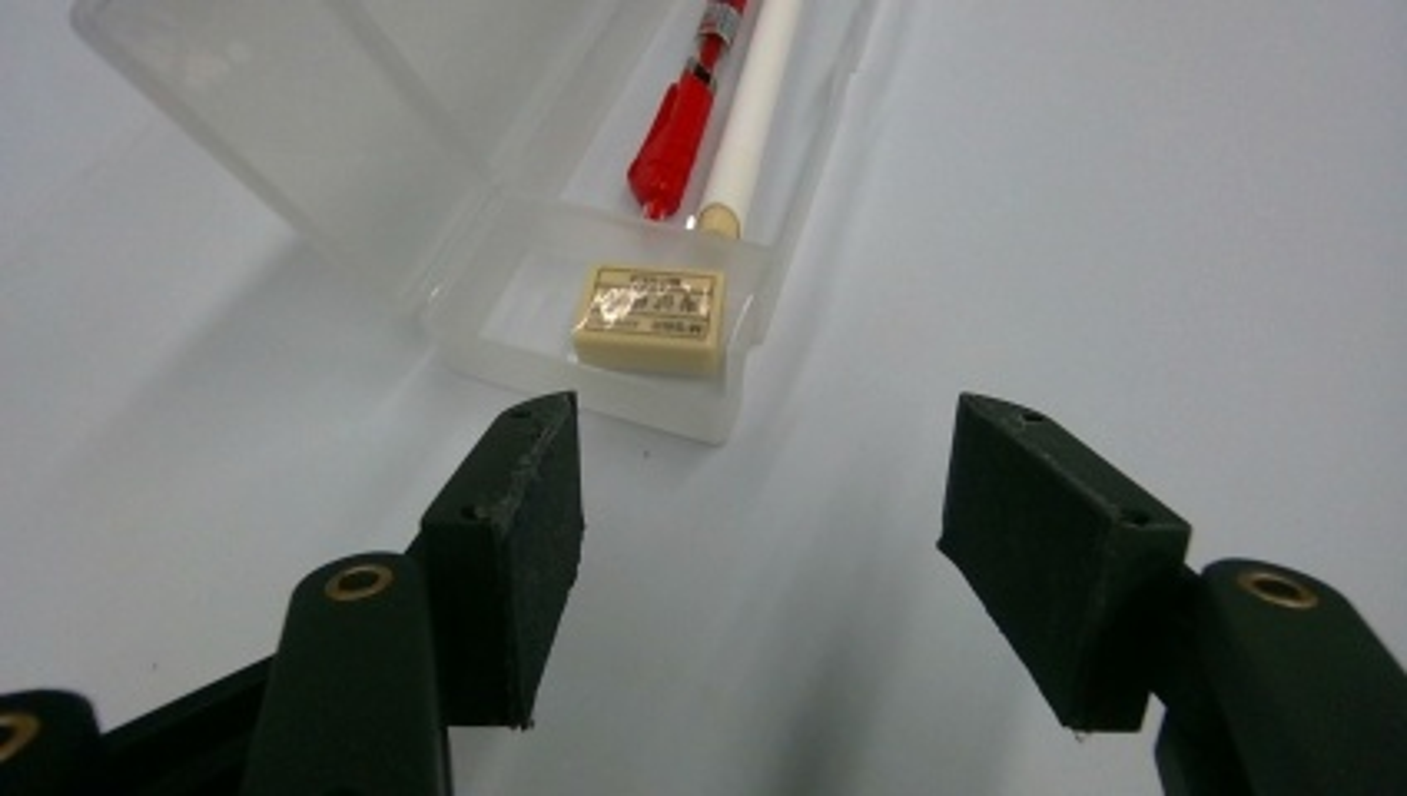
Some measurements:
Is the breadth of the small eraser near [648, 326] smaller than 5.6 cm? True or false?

true

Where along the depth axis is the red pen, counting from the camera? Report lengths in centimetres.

19.0

